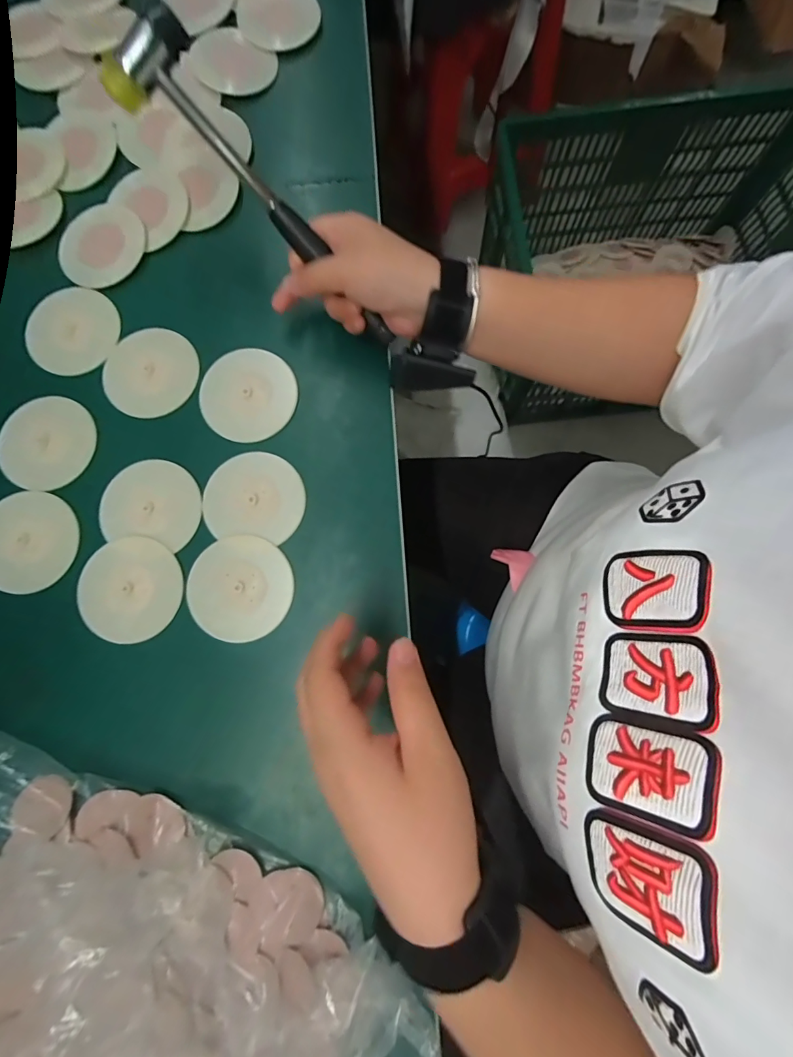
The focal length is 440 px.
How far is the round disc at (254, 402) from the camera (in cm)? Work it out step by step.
Opposite edges: (199, 395), (298, 395)
Real size ≈ 8.9 cm
Apparent size = 298 − 199 = 99 px
Depth = focal length × real size ÷ apparent size = 440 × 8.9 ÷ 99 = 39.6 cm
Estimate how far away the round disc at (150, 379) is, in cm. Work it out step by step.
Opposite edges: (102, 373), (199, 373)
Real size ≈ 8.9 cm
Apparent size = 199 − 102 = 97 px
Depth = focal length × real size ÷ apparent size = 440 × 8.9 ÷ 97 = 40.4 cm
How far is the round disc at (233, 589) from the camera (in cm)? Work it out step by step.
Opposite edges: (185, 589), (294, 589)
Real size ≈ 9.0 cm
Apparent size = 294 − 185 = 109 px
Depth = focal length × real size ÷ apparent size = 440 × 9.0 ÷ 109 = 36.3 cm
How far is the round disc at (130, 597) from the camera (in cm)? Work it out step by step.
Opposite edges: (130, 536), (130, 645)
Real size ≈ 9.0 cm
Apparent size = 645 − 536 = 109 px
Depth = focal length × real size ÷ apparent size = 440 × 9.0 ÷ 109 = 36.3 cm
